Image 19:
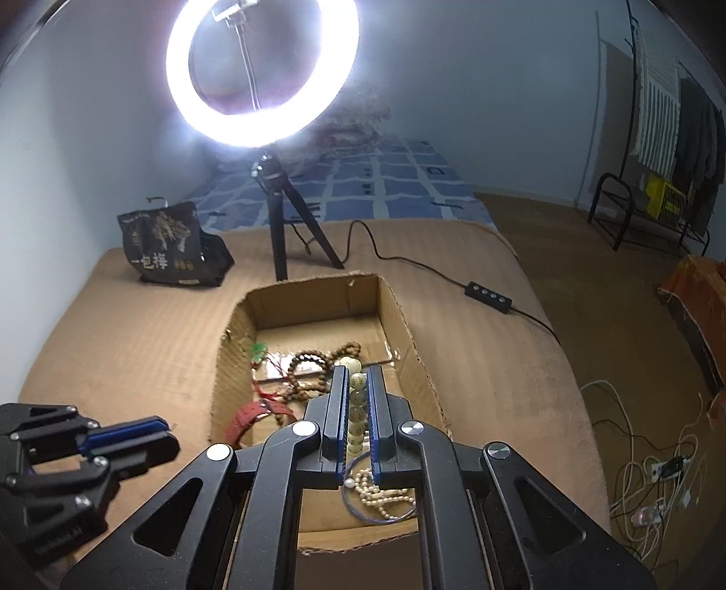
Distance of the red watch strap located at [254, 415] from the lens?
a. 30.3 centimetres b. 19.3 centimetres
b
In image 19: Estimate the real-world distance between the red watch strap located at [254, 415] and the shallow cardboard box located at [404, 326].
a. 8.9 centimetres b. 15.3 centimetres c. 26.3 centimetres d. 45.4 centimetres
b
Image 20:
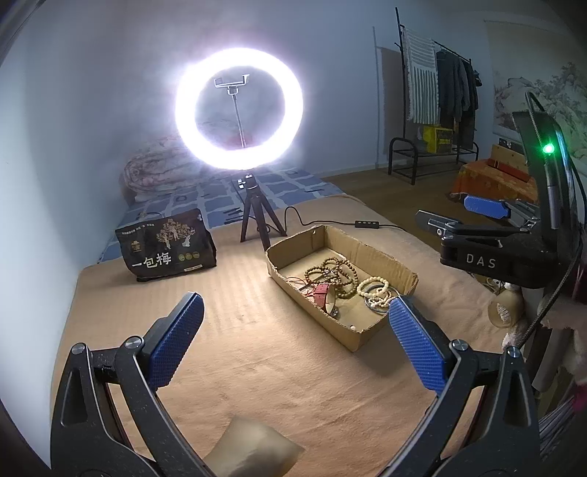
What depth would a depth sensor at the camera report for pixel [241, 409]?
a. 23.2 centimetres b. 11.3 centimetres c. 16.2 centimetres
a
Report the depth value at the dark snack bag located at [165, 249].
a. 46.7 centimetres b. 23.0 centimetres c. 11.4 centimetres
a
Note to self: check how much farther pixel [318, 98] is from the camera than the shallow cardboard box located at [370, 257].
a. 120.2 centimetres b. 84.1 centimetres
a
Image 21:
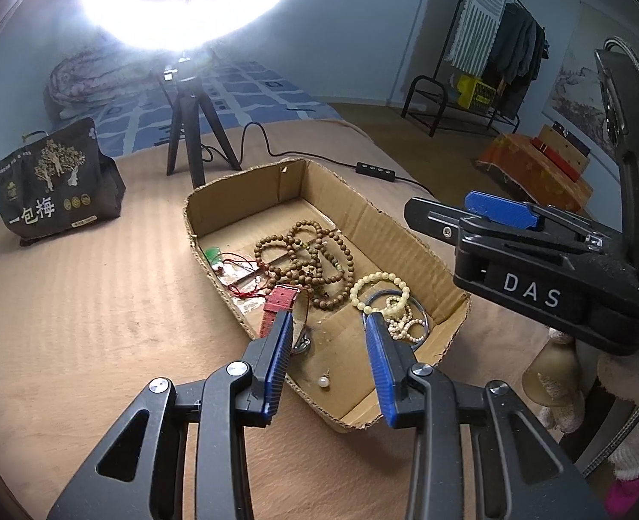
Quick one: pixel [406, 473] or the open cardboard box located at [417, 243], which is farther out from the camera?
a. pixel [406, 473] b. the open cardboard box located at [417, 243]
b
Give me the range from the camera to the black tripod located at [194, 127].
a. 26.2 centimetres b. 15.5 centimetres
a
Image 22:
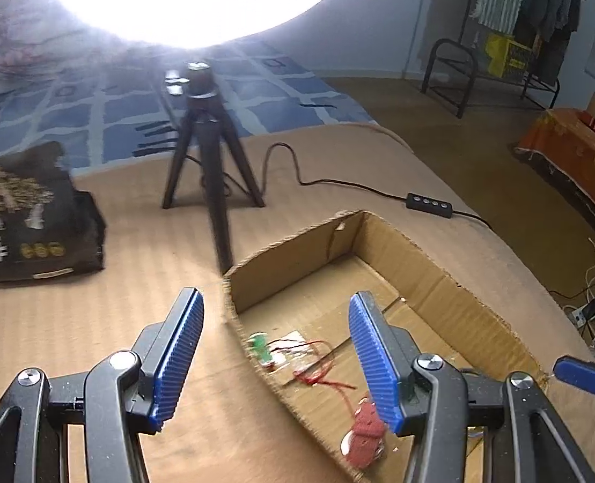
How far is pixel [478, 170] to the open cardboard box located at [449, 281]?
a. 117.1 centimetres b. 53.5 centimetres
a
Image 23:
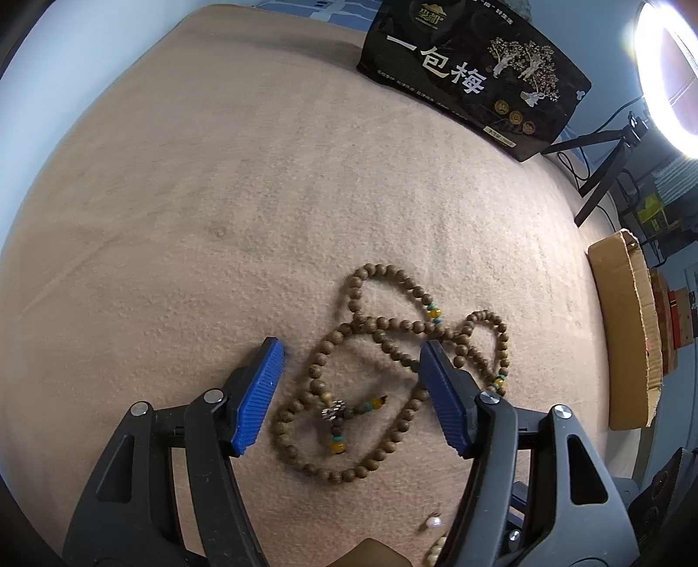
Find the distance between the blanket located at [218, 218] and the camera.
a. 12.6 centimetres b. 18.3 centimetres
a
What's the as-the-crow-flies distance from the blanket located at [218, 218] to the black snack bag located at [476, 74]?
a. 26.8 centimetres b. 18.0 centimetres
a
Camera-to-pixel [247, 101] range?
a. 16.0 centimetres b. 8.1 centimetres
a
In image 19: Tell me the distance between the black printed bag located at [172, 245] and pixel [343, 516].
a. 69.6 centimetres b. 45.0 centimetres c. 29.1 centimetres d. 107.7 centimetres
b
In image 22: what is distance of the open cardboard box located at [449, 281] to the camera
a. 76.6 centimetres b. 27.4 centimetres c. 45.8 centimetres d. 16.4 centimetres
b
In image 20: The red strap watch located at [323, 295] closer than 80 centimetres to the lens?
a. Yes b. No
a
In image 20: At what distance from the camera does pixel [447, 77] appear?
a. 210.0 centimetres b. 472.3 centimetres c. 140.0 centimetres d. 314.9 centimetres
c
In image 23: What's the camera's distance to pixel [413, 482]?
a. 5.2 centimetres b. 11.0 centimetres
b
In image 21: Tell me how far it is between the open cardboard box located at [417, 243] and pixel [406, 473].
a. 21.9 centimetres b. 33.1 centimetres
a
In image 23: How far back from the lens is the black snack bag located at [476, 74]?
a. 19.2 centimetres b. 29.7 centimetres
a
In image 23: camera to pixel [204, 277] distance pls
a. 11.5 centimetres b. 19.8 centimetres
a
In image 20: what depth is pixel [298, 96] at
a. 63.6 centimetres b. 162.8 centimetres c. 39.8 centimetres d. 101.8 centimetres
c
